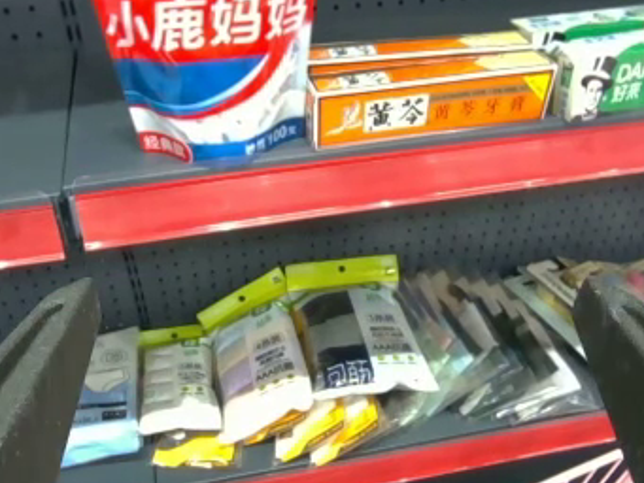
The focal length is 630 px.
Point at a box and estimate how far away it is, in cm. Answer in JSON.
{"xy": [452, 95], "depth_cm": 45.5}
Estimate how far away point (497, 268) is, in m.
0.960
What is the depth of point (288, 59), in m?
0.421
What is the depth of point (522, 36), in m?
0.512
